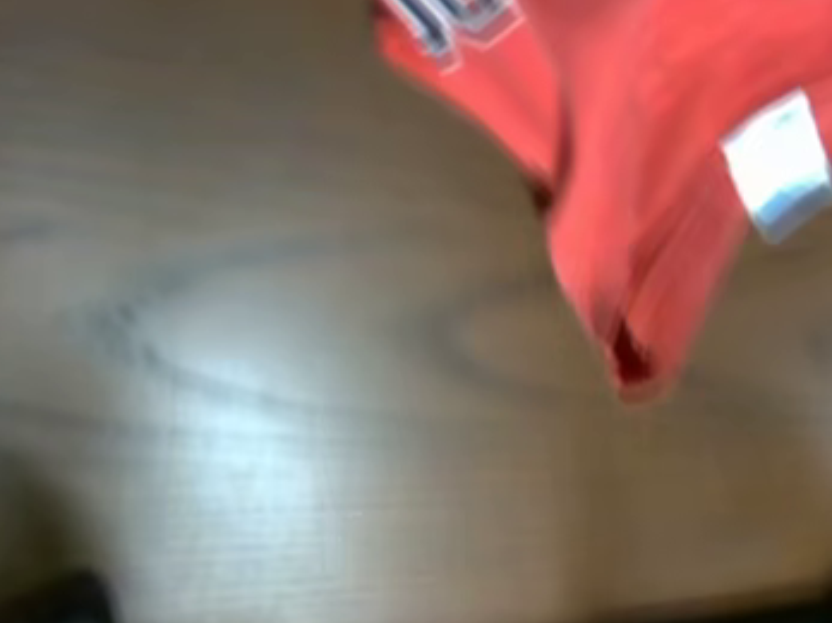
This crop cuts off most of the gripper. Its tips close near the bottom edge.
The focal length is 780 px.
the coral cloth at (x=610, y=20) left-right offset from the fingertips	right: 3.9 cm
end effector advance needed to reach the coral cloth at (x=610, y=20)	18.2 cm
